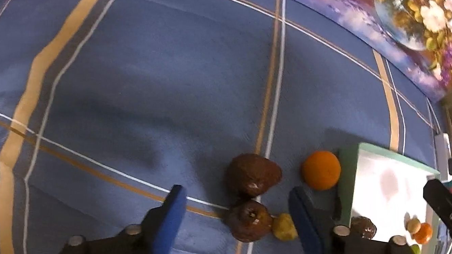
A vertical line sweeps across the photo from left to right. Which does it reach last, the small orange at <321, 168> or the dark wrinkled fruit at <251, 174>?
the small orange
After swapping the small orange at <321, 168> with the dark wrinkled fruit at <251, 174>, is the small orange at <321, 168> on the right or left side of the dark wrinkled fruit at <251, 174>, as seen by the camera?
left
